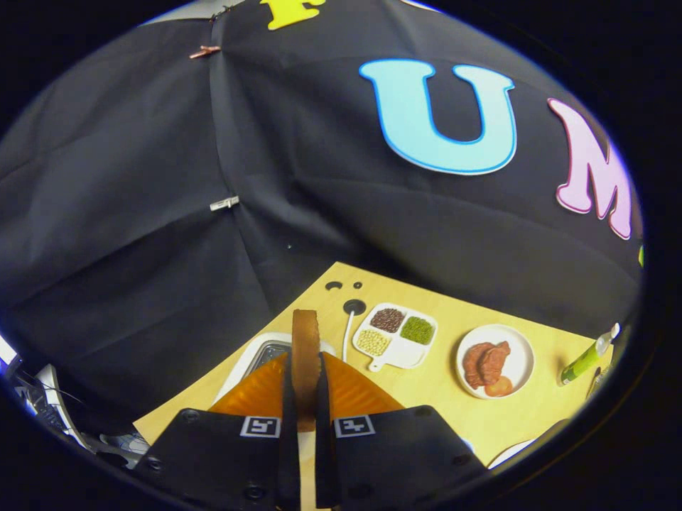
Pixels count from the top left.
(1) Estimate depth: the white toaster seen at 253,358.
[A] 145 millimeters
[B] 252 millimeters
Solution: [B]
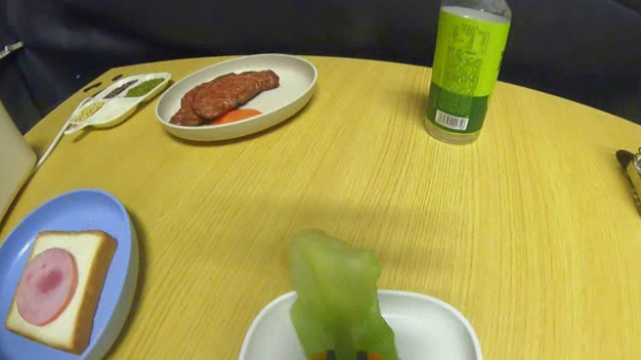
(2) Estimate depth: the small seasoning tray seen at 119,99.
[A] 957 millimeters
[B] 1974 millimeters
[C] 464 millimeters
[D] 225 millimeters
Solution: [C]
